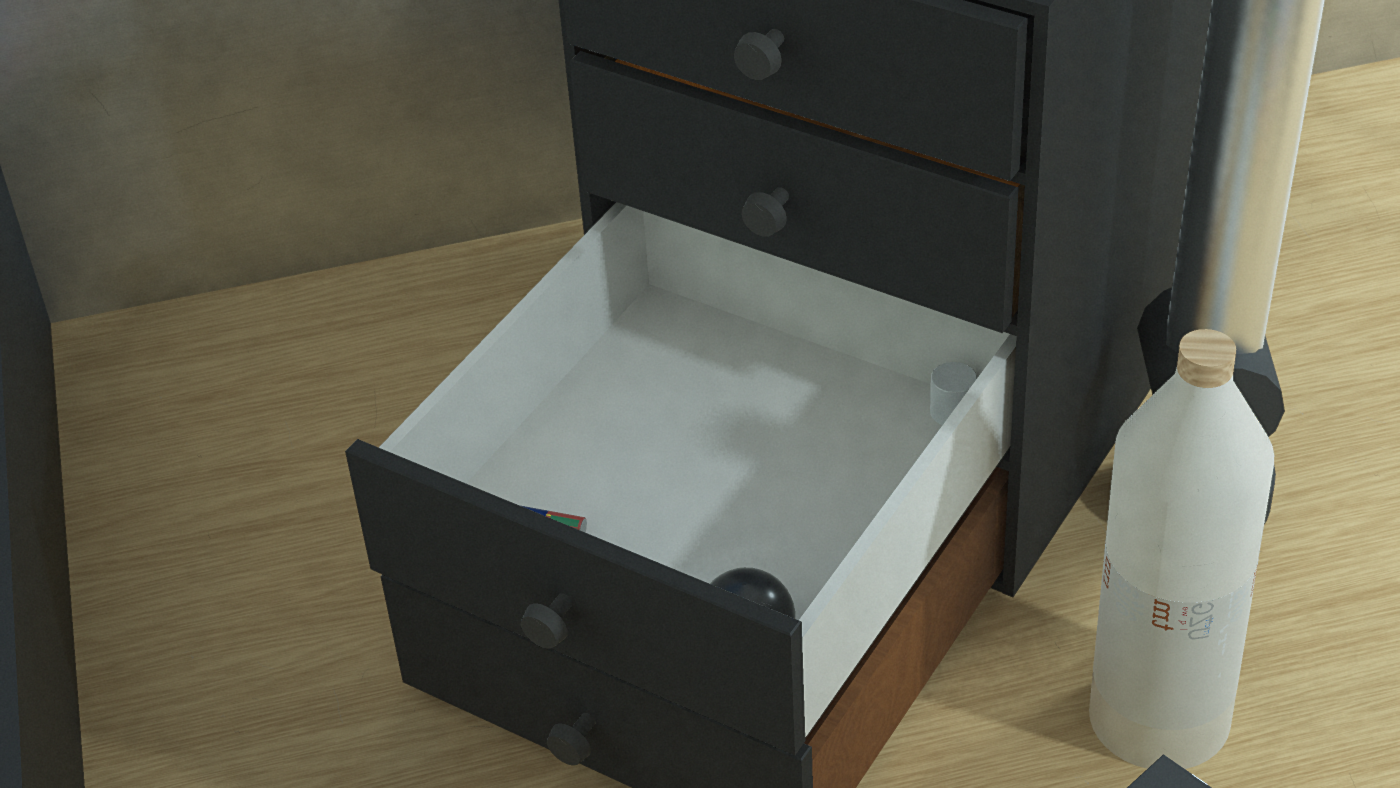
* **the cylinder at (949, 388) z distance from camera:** 147 cm
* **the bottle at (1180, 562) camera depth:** 131 cm
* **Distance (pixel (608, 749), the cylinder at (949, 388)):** 31 cm
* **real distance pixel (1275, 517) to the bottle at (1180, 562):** 30 cm
